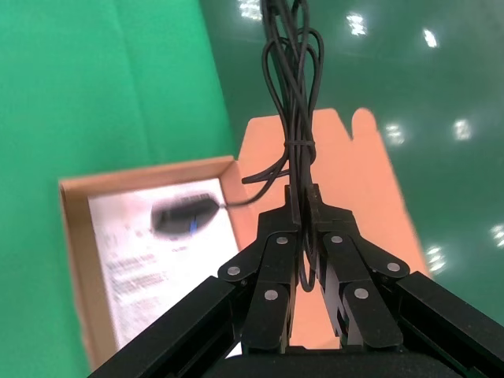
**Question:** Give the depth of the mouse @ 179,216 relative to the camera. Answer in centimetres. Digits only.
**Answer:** 37.5

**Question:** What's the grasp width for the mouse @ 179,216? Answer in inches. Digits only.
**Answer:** 1.6

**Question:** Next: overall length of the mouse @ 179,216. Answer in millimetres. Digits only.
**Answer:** 74

